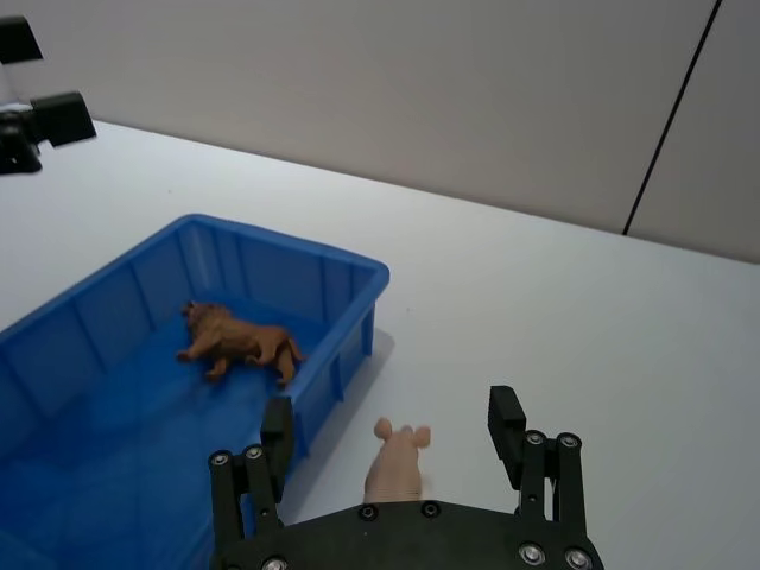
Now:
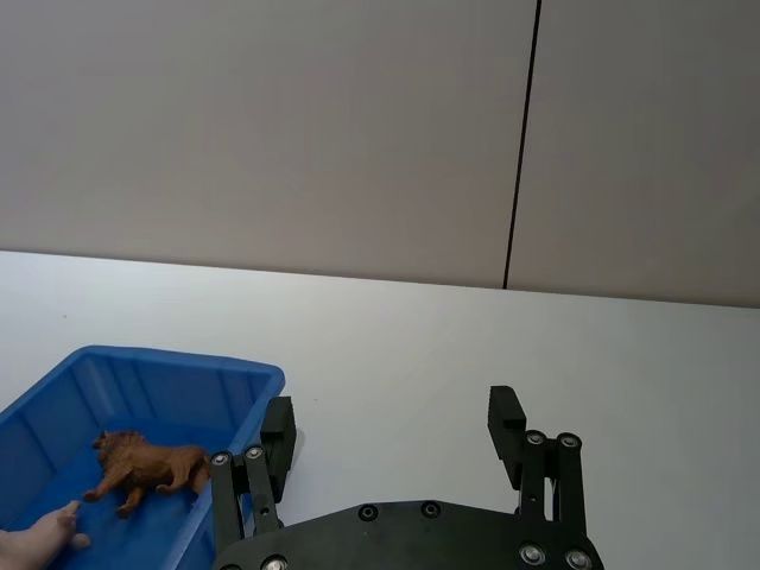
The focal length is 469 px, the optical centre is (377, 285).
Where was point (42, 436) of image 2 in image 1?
[145, 290]
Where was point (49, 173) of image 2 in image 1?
[169, 47]
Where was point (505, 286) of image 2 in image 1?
[625, 232]
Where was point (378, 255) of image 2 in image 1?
[489, 178]
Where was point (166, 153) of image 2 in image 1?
[286, 36]
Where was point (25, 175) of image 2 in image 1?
[147, 46]
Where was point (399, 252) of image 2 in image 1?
[514, 177]
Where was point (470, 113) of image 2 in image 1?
[640, 18]
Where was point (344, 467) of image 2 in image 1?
[432, 381]
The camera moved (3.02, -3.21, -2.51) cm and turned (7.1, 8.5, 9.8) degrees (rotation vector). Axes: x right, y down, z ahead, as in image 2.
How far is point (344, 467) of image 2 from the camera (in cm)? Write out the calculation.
Match in image 1: (432, 381)
Lens distortion: small
Corrected for the turn = (432, 381) rotated by (-7.1, -8.5, -9.8) degrees = (384, 437)
Shift in x = 384 - 344 = 40 px
Pixels from centre = 384 - 377 = 7 px
Depth = (focal length * move right - pixels from centre * move ahead) / shift = (469 * 3.02 - 7 * (-2.51)) / 40 = (1416.38 - (-17.57)) / 40 = 1433.95 / 40 = 35.8 cm
